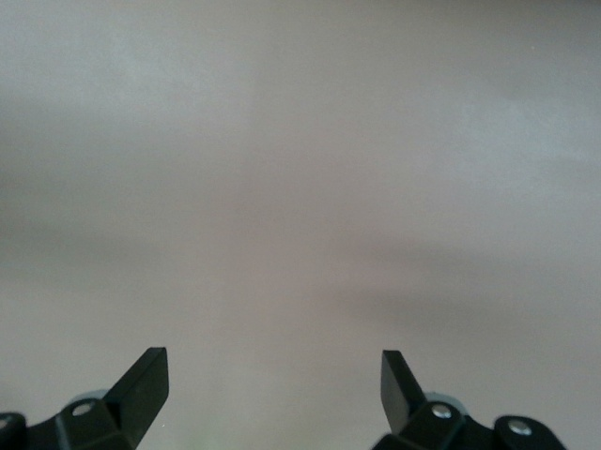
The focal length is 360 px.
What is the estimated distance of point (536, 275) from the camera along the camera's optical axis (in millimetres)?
567

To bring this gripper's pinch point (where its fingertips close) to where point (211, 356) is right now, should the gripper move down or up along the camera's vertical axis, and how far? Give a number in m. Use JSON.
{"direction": "down", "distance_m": 0.153}

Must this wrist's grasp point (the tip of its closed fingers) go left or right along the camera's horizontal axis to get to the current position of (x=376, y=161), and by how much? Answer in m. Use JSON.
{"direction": "right", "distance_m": 0.117}

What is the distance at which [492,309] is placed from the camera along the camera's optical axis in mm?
579

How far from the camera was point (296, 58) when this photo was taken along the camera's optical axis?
494 millimetres

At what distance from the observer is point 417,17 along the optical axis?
485 millimetres

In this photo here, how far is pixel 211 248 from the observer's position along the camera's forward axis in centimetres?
55.1

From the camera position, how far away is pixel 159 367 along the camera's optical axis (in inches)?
5.58

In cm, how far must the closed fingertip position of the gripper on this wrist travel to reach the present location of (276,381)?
48.2

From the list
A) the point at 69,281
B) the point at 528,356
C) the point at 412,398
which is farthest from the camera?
the point at 528,356

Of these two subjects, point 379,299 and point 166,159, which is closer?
point 166,159

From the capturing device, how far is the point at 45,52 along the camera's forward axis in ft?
1.604

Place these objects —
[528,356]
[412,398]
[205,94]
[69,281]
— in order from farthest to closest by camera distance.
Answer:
[528,356], [69,281], [205,94], [412,398]

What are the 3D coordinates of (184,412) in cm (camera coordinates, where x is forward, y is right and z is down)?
(61.4, -20.2, 31.8)

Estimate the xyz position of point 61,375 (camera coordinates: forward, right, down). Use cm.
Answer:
(59.6, -40.0, 24.7)

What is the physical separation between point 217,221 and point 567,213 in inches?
20.83

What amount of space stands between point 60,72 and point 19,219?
22.6 centimetres

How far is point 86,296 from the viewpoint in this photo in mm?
566

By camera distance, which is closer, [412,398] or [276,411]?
[412,398]

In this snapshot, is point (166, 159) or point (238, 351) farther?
point (238, 351)

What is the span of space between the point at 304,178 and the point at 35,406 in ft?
1.945

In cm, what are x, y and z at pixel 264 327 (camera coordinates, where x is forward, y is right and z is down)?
(58.0, -6.2, 16.2)

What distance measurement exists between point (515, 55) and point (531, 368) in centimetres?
49.5

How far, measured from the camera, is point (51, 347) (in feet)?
1.917

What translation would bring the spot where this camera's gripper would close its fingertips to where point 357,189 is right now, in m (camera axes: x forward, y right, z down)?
(0.371, 0.091, -0.114)

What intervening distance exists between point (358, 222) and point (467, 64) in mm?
267

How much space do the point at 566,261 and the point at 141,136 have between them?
66.9cm
